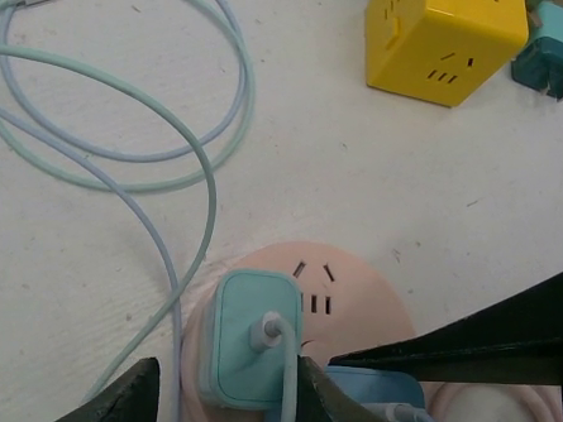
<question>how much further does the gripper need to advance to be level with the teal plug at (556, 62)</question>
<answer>216 mm.</answer>
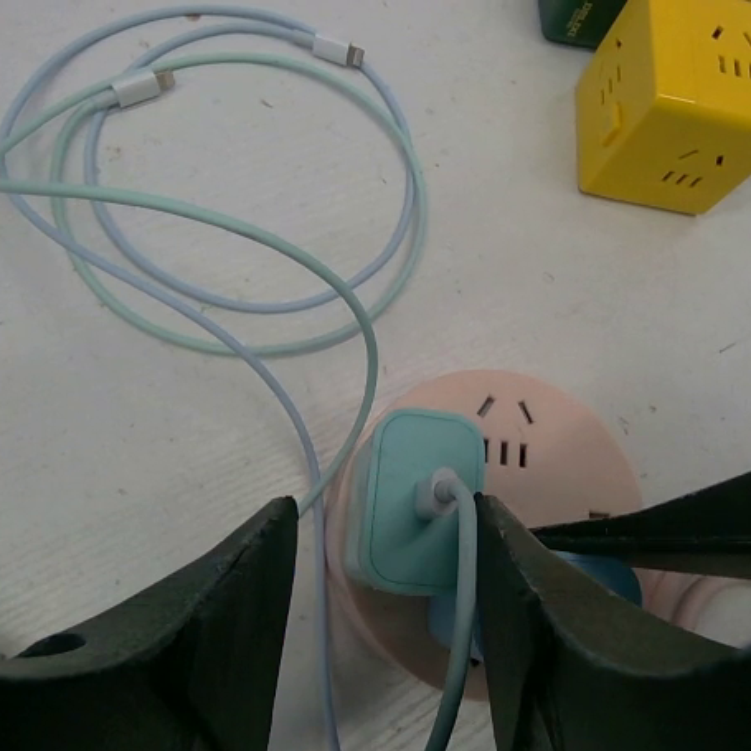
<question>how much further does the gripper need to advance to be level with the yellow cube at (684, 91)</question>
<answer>145 mm.</answer>
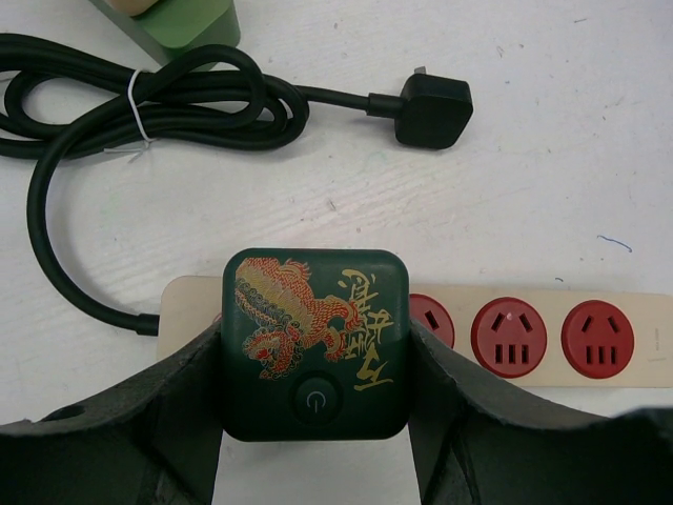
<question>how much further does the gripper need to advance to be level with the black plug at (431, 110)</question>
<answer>112 mm.</answer>
